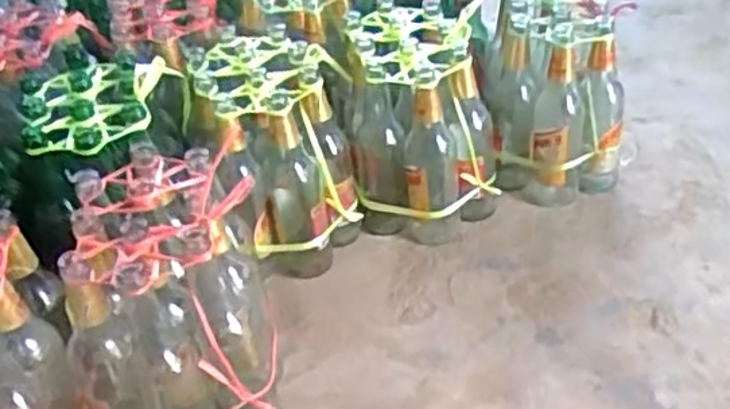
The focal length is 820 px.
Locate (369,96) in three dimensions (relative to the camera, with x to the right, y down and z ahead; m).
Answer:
(0.007, -0.140, 1.066)

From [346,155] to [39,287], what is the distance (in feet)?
1.36

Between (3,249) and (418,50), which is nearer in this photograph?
(3,249)

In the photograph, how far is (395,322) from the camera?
103.1 centimetres

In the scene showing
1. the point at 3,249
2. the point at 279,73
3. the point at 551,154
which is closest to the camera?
the point at 3,249

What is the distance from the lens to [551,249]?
1110mm

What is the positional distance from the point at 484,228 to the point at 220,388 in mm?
502

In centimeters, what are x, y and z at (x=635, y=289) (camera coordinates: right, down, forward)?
(35.5, 11.2, 105.6)

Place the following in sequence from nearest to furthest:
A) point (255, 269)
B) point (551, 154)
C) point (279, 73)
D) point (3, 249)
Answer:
1. point (3, 249)
2. point (255, 269)
3. point (279, 73)
4. point (551, 154)

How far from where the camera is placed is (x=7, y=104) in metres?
1.14

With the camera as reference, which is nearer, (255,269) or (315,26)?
(255,269)

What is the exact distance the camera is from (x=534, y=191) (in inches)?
48.59

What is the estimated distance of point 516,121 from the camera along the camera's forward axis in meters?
1.19

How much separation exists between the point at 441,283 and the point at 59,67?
582 mm

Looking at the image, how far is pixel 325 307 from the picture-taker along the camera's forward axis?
1.06 metres

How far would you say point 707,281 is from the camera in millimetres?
1058

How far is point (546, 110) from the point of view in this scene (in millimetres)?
1135

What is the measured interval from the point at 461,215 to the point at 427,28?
261mm

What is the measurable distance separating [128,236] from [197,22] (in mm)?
472

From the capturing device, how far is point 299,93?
998 mm

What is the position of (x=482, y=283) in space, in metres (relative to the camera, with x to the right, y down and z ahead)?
(0.159, 0.106, 1.093)

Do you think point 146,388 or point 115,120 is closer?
point 146,388

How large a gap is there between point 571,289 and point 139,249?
0.57 m
